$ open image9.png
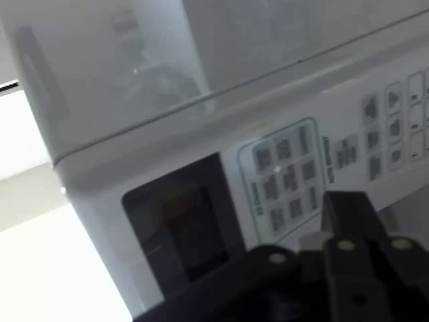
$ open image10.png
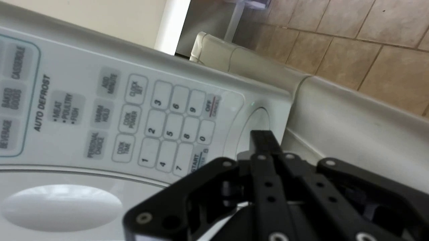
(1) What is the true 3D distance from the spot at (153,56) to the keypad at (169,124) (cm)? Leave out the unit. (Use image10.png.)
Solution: 4.4
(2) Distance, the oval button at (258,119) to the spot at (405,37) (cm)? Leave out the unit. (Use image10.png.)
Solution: 128.3
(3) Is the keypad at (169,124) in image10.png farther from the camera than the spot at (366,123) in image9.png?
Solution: No
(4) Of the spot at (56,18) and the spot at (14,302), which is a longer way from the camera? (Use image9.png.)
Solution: spot at (14,302)
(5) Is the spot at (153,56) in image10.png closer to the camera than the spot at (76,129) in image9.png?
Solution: Yes
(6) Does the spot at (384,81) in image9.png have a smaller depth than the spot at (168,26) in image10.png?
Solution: Yes
